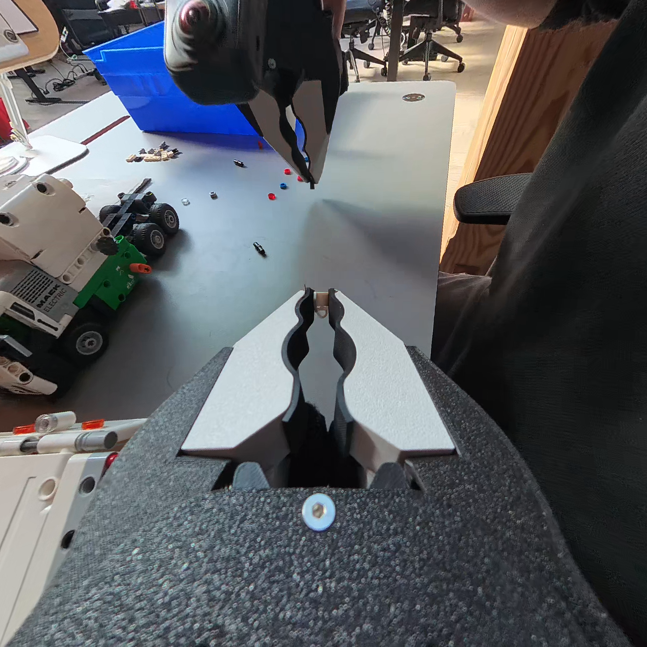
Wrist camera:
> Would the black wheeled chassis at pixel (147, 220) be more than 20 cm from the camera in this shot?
yes
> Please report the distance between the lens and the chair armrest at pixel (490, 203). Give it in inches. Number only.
13.4
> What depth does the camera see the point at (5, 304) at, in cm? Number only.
15.1
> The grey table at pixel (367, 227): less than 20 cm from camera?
no
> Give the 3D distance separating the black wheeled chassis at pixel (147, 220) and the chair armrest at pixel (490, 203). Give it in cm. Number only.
39.7
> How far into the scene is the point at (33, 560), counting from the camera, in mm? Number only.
91
